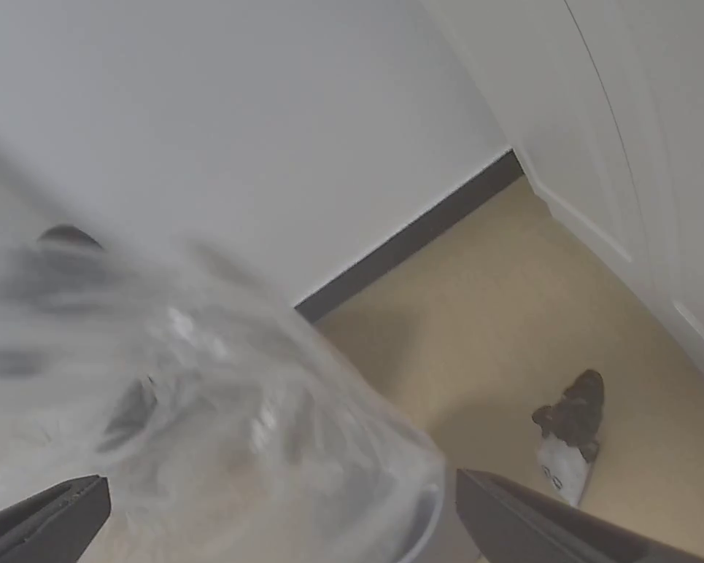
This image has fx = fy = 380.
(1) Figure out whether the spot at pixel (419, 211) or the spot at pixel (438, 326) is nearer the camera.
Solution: spot at pixel (438, 326)
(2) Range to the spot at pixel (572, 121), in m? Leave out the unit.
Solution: 0.445
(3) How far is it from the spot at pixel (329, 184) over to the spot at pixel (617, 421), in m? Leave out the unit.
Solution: 0.808
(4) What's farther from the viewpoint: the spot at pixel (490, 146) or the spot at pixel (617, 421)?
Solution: spot at pixel (490, 146)
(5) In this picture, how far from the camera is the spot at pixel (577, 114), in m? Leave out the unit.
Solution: 0.421
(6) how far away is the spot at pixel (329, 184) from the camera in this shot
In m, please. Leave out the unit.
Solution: 0.980
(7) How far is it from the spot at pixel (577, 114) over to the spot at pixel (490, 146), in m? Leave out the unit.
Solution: 0.586
